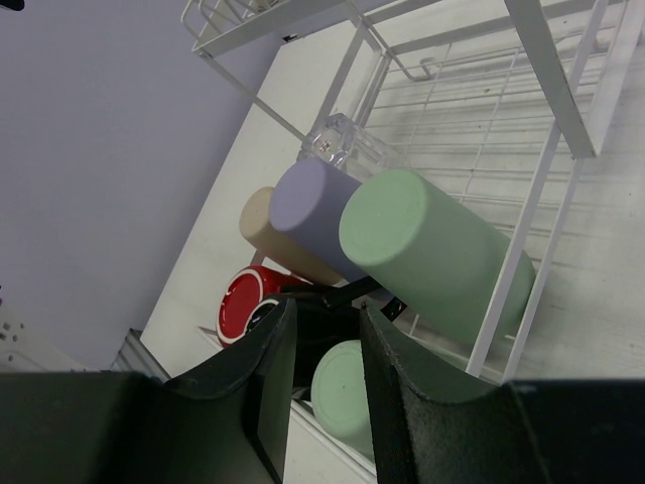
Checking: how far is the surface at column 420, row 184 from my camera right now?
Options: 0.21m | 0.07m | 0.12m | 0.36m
0.21m
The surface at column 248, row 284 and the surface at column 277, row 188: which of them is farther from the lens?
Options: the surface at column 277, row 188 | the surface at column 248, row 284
the surface at column 248, row 284
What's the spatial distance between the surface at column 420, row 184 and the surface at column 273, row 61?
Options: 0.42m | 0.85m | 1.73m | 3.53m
0.85m
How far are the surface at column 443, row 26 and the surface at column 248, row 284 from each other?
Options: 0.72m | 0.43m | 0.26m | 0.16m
0.43m
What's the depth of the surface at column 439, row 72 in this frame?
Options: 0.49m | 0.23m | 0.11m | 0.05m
0.49m
